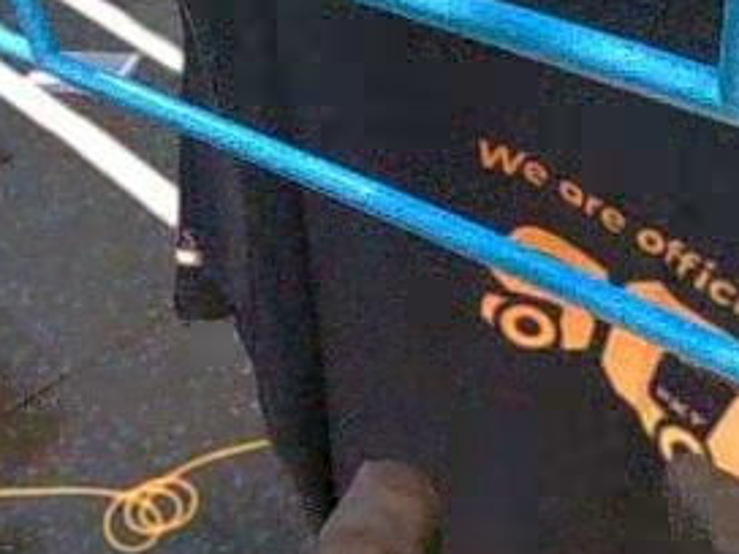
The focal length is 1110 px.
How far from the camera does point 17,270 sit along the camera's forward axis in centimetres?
128.6

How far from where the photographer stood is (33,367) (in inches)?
46.30

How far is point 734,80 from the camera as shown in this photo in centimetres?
14.4

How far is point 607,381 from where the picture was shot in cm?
37.1

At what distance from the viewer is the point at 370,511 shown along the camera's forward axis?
9.1cm

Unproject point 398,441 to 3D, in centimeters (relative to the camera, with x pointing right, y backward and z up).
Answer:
(1.3, -45.0, -6.8)

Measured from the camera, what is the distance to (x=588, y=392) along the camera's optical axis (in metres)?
0.380

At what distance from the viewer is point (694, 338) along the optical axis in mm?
171

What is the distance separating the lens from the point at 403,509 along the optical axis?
9.2 centimetres

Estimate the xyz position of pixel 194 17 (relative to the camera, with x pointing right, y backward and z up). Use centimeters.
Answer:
(-5.3, -35.9, 8.0)

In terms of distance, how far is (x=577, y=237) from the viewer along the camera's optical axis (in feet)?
1.044
